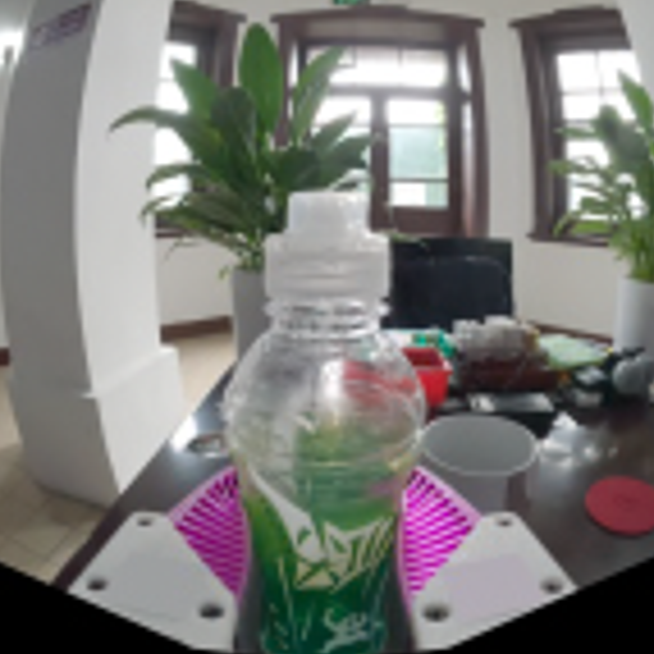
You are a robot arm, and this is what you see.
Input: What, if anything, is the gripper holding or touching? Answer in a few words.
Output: A clear plastic bottle with a green label
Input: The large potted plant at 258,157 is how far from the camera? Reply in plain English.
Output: The scene depth at the large potted plant at 258,157 is 49 centimeters.
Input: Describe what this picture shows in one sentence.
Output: A gripper with white and magenta parts is at a capped plastic bottle above a dark, cluttered table, in a bright room with potted plants and dark-framed windows.
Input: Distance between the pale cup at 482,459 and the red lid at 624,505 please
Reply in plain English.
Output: Measured in 3D, the distance from the pale cup at 482,459 to the red lid at 624,505 is 16 centimeters.
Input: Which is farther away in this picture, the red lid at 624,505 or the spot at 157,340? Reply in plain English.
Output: Of the red lid at 624,505 and the spot at 157,340, the more distant from the viewpoint is the spot at 157,340.
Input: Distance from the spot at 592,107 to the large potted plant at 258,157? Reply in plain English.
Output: Going straight from the large potted plant at 258,157 to the spot at 592,107 covers 369 centimeters.
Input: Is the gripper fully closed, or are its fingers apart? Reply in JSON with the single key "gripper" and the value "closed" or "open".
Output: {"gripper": "open"}
